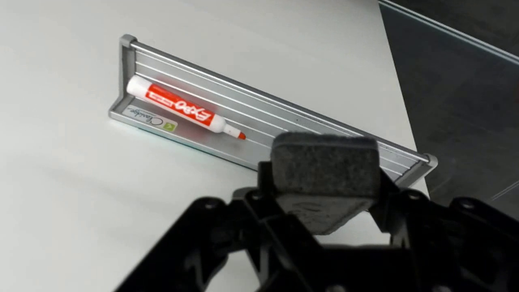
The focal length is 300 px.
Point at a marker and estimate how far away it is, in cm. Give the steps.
Position in the image: (182, 105)
Edge pixels: (129, 82), (245, 139)
Size in the image = √((245 - 129)² + (139 - 82)²) = 129 px
Actual size ≈ 11.8 cm
Depth = focal length · actual size / size in the image = 300 · 11.8 / 129 = 27.4 cm
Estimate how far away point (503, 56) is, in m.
1.229
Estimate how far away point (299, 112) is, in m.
0.272
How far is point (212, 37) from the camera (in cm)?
47.0
